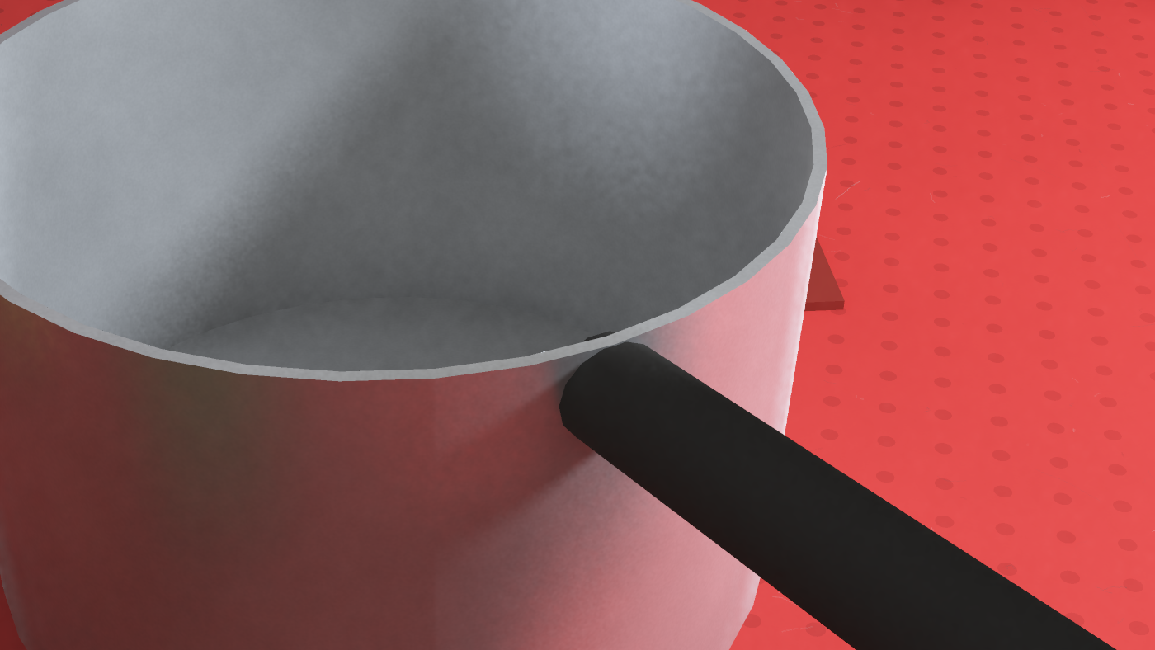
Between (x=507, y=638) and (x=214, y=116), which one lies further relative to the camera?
(x=214, y=116)

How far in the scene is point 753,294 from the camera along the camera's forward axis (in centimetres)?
37.0

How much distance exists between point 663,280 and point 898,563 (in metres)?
0.245

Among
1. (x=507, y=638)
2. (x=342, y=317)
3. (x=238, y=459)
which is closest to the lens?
(x=238, y=459)

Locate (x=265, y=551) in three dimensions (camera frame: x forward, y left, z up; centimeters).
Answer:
(35.9, 6.0, -4.4)

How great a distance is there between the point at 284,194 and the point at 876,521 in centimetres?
28.4

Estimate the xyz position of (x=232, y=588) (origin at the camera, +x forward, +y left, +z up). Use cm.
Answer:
(36.7, 6.8, -5.2)

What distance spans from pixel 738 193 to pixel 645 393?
152 millimetres

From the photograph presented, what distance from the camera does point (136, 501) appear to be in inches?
14.23

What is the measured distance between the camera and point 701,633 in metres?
0.421

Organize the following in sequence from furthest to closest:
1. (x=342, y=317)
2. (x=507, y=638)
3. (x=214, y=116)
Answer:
(x=342, y=317), (x=214, y=116), (x=507, y=638)

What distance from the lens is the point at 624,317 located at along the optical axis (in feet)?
1.746

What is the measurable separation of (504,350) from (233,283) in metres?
0.080

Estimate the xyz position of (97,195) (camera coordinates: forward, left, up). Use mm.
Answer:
(487, 126, 34)

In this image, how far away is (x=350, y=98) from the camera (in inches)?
20.39

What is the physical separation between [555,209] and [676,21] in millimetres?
77

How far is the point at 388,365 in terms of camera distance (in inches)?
20.72

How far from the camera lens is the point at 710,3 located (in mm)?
744

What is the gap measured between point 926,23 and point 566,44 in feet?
0.916

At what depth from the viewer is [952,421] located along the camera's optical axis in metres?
0.521

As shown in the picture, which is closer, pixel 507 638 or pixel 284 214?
pixel 507 638

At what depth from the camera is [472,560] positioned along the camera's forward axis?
1.192ft
